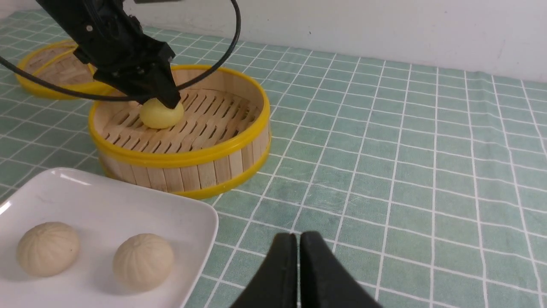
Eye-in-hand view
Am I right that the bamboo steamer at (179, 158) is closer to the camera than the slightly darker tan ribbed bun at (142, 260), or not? No
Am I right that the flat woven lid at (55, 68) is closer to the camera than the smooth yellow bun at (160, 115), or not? No
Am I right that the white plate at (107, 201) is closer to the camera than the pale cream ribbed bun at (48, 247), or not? No
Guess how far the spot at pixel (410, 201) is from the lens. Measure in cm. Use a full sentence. The z-distance from the camera to the spot at pixel (410, 201) is 46.1 cm.
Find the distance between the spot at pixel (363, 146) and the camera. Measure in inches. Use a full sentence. The distance between the lens and the spot at pixel (363, 146) is 21.6 in.
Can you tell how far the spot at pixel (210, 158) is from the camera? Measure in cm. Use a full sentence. The distance from the camera to the spot at pixel (210, 158) is 43.2 cm.
